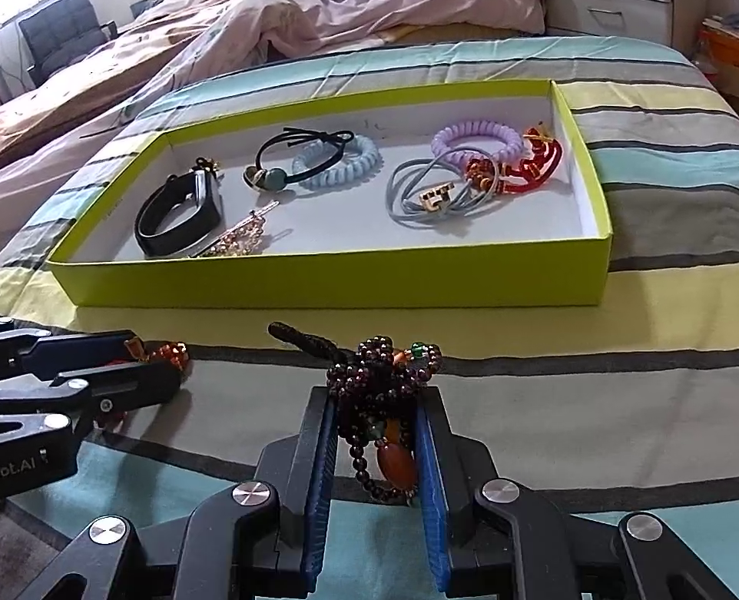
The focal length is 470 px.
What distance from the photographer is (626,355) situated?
150mm

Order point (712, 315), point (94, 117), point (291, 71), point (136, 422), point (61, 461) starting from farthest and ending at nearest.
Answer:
point (94, 117) > point (291, 71) > point (136, 422) > point (712, 315) > point (61, 461)

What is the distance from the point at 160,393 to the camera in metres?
0.175

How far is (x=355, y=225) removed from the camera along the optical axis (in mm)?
230

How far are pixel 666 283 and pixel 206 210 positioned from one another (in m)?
0.230

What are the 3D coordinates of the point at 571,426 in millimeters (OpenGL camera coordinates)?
(65, -41, -139)

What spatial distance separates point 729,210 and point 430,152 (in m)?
0.171

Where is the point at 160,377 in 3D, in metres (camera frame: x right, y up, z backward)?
(-0.083, -0.031, -0.175)

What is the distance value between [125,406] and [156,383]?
18 millimetres

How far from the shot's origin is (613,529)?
6.9 cm

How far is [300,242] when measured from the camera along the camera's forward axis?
0.756ft

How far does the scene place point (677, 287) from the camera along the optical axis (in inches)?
6.43

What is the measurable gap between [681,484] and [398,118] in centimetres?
25.1

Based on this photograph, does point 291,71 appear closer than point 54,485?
No

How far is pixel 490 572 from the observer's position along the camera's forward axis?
66 mm

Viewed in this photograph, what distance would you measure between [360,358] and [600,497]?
0.083 metres

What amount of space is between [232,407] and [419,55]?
0.364 meters

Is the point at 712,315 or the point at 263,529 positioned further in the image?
the point at 712,315

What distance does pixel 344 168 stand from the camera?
0.255 meters

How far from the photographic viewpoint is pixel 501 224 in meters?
0.210

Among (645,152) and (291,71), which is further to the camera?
(291,71)

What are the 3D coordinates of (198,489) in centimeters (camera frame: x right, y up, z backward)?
(-6.0, -6.7, -14.9)

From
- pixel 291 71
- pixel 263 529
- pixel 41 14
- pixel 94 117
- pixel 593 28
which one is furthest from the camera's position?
pixel 41 14
